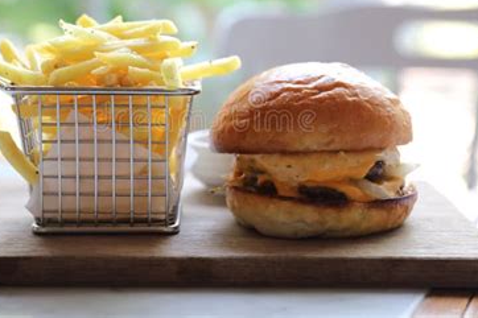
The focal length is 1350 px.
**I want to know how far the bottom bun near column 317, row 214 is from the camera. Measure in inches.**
Roughly 28.4 in

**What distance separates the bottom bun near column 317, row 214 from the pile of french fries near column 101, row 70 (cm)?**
Roughly 13.9 cm

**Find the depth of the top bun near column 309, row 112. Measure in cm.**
Roughly 71.9 cm

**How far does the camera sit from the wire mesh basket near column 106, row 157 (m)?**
Roughly 0.742 m

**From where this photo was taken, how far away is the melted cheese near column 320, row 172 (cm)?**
Roughly 72.1 cm

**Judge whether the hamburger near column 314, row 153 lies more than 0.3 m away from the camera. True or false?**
True

